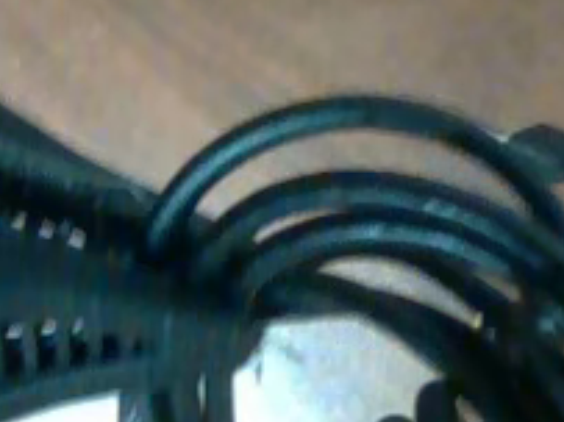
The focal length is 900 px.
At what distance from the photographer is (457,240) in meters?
0.130

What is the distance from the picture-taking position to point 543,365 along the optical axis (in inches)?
5.00

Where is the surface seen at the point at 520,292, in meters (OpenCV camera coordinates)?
(0.035, 0.012, 0.130)

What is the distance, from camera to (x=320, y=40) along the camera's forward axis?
352 millimetres

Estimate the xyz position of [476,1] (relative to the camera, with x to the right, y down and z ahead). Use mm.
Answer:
(69, -74, 310)

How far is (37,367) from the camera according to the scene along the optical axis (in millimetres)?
155

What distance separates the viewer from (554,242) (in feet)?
0.417

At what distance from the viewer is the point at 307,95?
0.350 m

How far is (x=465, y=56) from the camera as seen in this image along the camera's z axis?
0.308 m

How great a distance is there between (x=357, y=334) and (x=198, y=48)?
15.4 centimetres

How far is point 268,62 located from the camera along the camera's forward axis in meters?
0.368

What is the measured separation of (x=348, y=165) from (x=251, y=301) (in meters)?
0.192

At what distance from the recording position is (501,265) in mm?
128

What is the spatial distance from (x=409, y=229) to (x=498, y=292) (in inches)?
0.67

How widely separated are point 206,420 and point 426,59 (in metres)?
0.191

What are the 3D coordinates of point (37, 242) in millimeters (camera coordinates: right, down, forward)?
(-34, 4, 141)
